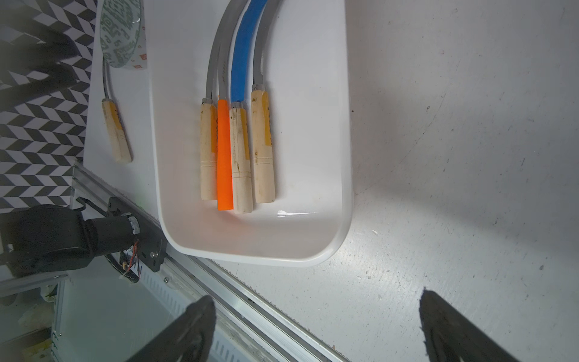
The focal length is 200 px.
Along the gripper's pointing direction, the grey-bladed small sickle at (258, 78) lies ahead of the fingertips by 21.8 cm.
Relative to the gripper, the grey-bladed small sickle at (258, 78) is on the left.
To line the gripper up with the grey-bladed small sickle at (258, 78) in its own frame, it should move 5.6 cm to the left and 8.8 cm up.
